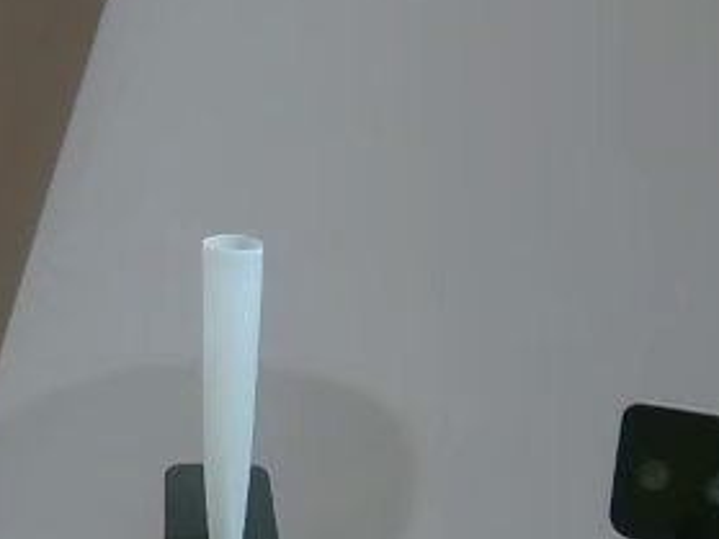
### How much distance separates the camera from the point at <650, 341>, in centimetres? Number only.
72.4

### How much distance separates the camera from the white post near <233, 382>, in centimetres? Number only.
15.3

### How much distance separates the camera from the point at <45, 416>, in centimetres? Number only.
77.1

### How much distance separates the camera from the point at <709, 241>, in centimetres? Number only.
71.7

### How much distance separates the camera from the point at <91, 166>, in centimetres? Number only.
75.6

